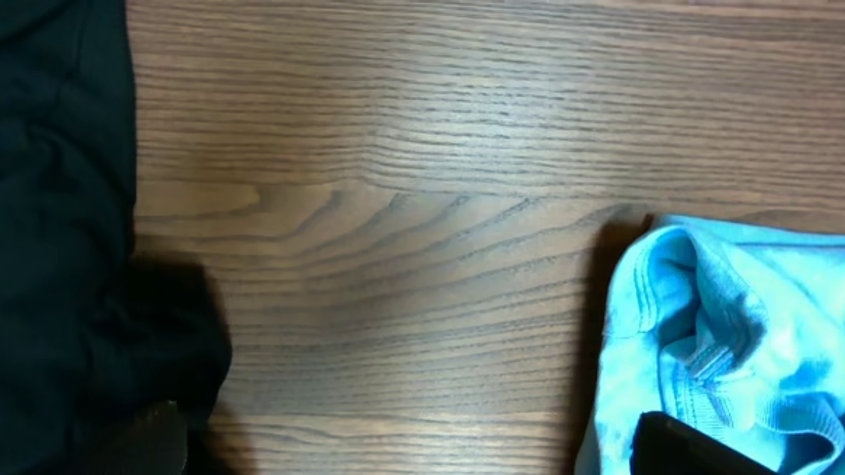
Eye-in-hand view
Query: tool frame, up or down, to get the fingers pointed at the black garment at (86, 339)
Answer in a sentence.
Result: To aim directly at the black garment at (86, 339), the end effector must shift, in its own frame, down.
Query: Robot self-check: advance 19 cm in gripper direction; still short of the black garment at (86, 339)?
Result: no
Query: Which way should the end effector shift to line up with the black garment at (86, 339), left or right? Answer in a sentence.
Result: Relative to the gripper, the black garment at (86, 339) is on the left.
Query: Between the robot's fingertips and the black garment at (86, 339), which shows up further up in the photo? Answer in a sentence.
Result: The black garment at (86, 339) is further up in the photo.
